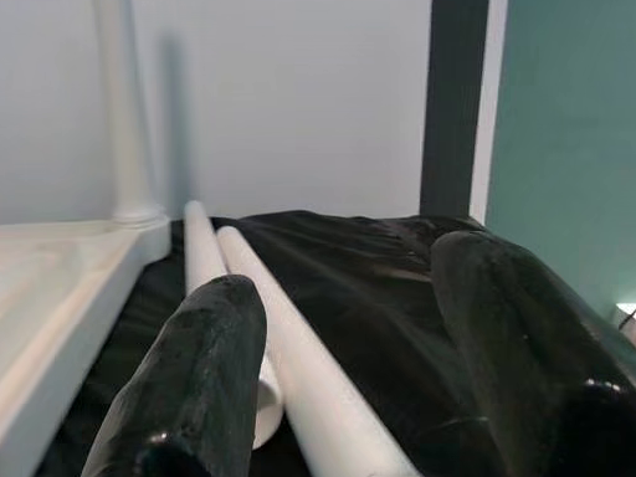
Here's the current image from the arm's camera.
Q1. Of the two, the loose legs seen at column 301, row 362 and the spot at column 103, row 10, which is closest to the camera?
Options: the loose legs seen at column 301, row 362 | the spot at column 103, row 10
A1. the loose legs seen at column 301, row 362

